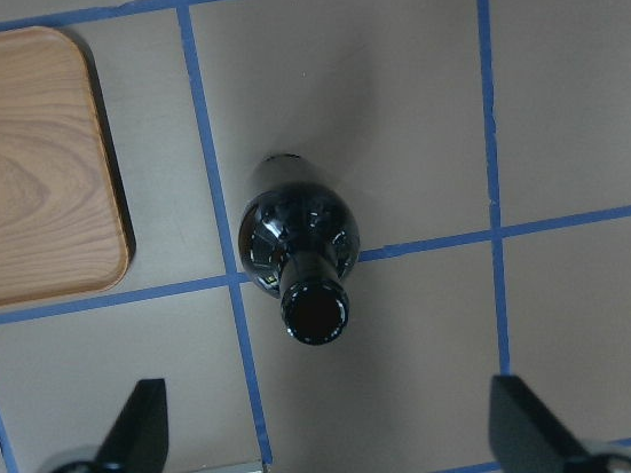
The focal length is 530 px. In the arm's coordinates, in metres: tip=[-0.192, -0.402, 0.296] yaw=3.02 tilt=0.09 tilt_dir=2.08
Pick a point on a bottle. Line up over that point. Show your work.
Bottle: pixel (299, 235)
Spot straight below the gripper: (306, 311)
Offset right in the picture ≈ 0.003 m
Offset up in the picture ≈ 0.014 m
Picture right, in the arm's axes = (cos(yaw), sin(yaw)) = (cos(3.02), sin(3.02)) = (-0.993, 0.121)
Picture up, in the arm's axes = (-sin(yaw), cos(yaw)) = (-0.121, -0.993)
Move = offset right * picture right + offset up * picture up = 0.003 * (-0.993, 0.121) + 0.014 * (-0.121, -0.993) = (-0.005, -0.014) m
New position = tip + move = (-0.192, -0.402) + (-0.005, -0.014) = (-0.197, -0.416) m
Length of the move = sqrt((-0.005)^2 + (-0.014)^2) = 0.015 m
Lined up before the move (within 0.02 m)? 0.015 < 0.02, so yes
